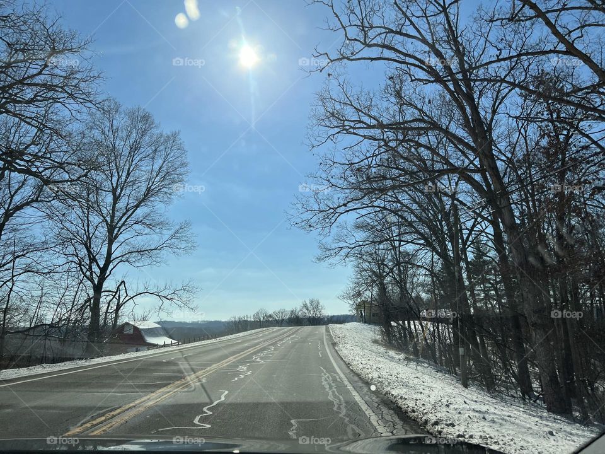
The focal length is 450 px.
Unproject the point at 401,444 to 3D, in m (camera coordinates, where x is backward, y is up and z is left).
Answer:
(-4.53, -2.21, -1.01)

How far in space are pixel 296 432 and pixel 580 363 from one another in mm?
12191

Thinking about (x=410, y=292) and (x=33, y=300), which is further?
(x=410, y=292)

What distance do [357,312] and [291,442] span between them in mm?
77044

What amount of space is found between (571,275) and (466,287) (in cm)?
455

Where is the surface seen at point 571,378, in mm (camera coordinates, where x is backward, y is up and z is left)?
(-13516, -4598, -8153)

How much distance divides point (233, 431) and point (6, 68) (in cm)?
1025

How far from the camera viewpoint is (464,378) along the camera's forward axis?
14.2 m

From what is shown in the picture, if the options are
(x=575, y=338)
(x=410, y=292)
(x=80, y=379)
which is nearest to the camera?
(x=80, y=379)

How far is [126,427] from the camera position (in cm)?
642

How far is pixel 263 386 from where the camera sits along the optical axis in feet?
36.6

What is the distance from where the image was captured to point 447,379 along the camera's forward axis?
17.8 metres

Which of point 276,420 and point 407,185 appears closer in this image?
point 276,420

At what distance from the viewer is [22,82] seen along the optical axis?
11406mm

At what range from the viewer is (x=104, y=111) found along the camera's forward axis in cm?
1370

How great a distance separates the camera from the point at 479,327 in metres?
18.3

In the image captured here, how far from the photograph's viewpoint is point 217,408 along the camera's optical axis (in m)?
8.06

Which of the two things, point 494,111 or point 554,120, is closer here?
point 554,120

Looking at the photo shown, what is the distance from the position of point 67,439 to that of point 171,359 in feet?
50.6

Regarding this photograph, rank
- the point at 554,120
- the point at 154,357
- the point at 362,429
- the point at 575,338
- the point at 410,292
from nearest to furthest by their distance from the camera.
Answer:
the point at 362,429 < the point at 554,120 < the point at 575,338 < the point at 154,357 < the point at 410,292

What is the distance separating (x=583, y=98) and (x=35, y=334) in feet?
77.3

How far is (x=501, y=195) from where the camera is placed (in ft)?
38.1

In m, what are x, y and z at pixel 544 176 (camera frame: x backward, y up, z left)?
(-8.86, 1.00, -4.81)
